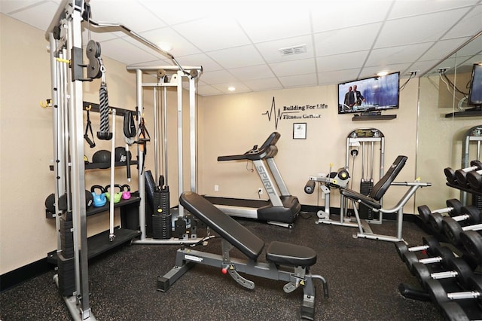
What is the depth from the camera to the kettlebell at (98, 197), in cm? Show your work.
Edges: (97, 184), (100, 207)
True size across the line of sight ≈ 24.6 cm
Size in pixels = √((100 - 97)² + (207 - 184)²) = 23 px
Focal length ≈ 220 px
Depth = focal length × true size / size in pixels = 220 × 24.6 / 23 = 235.3 cm
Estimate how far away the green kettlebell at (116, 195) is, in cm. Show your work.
Edges: (115, 184), (115, 203)
True size across the line of sight ≈ 23.0 cm
Size in pixels = 203 - 184 = 19 px
Depth = focal length × true size / size in pixels = 220 × 23.0 / 19 = 266.3 cm
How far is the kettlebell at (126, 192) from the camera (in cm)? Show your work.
Edges: (126, 184), (126, 199)
True size across the line of sight ≈ 19.3 cm
Size in pixels = 199 - 184 = 15 px
Depth = focal length × true size / size in pixels = 220 × 19.3 / 15 = 283.1 cm
